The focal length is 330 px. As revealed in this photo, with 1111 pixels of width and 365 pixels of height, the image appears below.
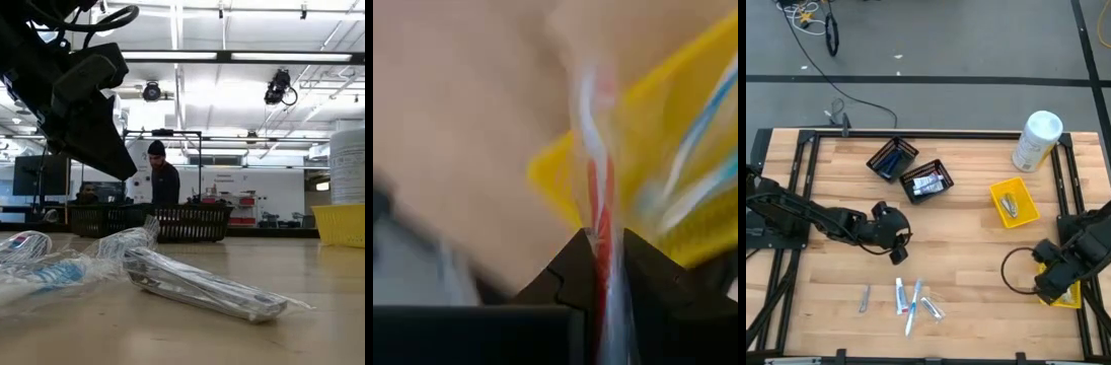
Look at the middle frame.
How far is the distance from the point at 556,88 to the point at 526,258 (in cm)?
15.3

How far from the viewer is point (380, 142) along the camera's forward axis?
10.10 inches

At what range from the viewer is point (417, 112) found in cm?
24.0

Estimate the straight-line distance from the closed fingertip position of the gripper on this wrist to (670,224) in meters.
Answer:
0.110

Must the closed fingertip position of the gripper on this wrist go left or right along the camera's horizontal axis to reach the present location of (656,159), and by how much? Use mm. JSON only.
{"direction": "right", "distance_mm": 42}

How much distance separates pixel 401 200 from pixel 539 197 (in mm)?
116

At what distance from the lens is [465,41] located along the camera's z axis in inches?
8.28

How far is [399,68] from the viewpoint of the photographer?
0.739ft

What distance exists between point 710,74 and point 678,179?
62 millimetres

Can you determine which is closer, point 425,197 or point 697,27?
point 697,27

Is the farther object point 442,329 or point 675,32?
point 675,32

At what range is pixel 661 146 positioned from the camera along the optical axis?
0.190 meters

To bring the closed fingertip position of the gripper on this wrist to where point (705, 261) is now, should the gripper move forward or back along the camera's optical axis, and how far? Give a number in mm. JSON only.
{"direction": "forward", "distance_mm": 85}

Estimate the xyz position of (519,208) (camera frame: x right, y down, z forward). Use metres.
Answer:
(-0.028, 0.021, 0.270)

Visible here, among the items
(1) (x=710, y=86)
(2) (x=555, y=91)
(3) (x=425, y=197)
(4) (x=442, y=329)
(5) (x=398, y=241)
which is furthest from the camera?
(5) (x=398, y=241)

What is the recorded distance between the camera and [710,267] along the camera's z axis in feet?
0.623

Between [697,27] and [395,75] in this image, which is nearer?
[697,27]

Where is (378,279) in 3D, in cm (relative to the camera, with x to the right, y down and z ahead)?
(-17.2, 9.5, 33.4)

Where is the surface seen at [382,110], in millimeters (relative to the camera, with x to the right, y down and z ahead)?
(-122, -51, 243)

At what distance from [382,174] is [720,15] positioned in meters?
0.263

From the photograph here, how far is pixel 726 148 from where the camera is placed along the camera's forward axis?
184 mm

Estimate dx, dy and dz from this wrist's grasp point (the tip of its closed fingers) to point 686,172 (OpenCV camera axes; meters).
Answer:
(0.061, -0.025, 0.086)

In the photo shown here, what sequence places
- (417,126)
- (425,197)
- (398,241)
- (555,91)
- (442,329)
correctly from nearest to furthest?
(442,329), (555,91), (417,126), (425,197), (398,241)

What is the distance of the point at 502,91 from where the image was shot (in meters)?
0.223

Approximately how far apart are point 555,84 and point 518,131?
0.043m

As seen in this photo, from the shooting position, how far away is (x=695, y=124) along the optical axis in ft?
0.599

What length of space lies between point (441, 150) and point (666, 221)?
0.169 m
